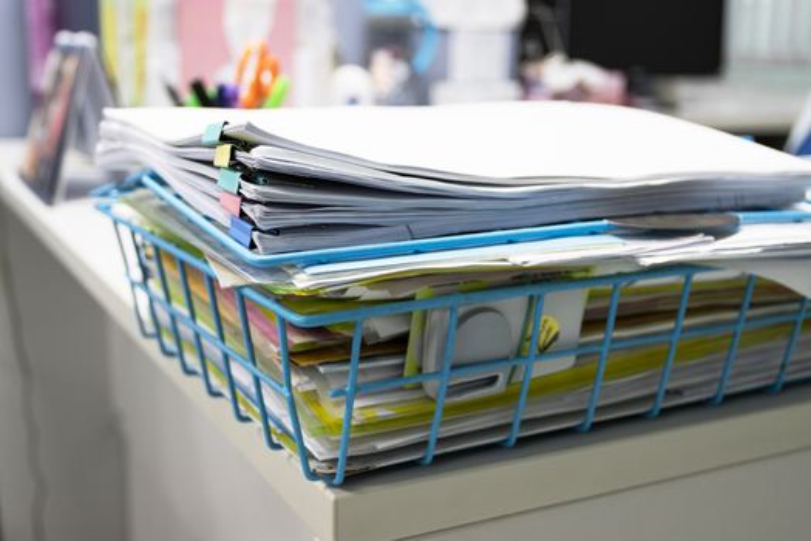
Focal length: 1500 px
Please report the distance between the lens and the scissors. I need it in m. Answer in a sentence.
Along the camera's viewing axis, the scissors is 1.98 m out.
